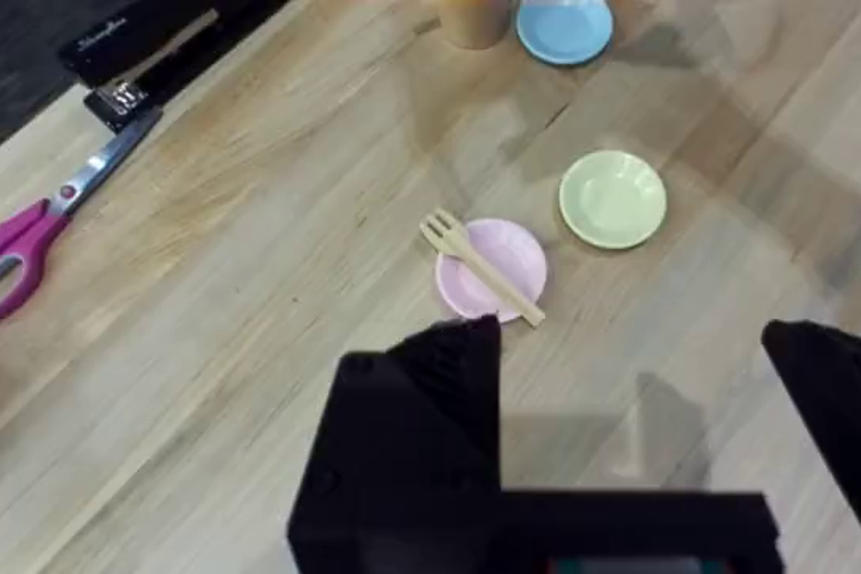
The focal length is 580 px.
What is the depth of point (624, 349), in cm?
40.9
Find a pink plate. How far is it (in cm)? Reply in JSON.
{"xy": [504, 241], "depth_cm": 42.5}
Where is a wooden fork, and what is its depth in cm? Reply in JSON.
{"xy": [445, 231], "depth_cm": 41.7}
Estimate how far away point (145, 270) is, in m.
0.422
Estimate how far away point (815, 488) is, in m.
0.385
